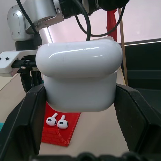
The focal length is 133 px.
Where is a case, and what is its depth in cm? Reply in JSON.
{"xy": [78, 73], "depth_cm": 7.7}
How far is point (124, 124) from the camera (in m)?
0.077
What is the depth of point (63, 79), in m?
0.085
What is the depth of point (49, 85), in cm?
8.8
